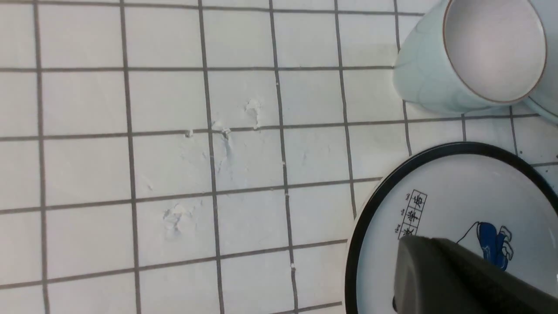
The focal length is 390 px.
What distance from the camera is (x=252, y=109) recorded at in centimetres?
25.7

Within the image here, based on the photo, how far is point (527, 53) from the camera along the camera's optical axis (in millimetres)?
238

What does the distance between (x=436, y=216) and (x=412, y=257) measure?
19.2 cm

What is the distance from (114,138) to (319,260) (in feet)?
0.488

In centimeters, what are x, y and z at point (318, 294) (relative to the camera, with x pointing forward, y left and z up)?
(25.7, -2.5, -8.6)

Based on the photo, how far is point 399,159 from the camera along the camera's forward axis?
0.282 m

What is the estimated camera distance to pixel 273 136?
0.850 feet

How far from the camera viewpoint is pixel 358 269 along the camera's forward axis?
25.8cm

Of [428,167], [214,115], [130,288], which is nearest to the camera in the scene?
[130,288]

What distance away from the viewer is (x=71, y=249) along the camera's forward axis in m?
0.223

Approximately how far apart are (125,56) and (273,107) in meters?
0.096

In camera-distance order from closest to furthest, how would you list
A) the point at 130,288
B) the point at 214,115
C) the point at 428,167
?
the point at 130,288
the point at 214,115
the point at 428,167

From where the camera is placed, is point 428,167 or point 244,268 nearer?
point 244,268

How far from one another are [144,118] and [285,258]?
12.4 cm

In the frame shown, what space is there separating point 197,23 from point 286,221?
14.0 cm

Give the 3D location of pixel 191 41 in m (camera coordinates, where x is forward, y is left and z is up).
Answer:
(0.251, 0.057, 0.077)

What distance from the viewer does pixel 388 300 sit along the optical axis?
26.4cm

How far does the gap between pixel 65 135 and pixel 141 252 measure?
80 millimetres

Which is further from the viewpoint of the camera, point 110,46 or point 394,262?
point 394,262

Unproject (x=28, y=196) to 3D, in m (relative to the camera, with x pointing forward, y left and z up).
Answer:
(0.220, 0.140, -0.019)

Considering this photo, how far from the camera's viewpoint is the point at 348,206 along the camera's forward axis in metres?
0.268

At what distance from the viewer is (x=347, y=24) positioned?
281mm

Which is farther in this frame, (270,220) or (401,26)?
(401,26)
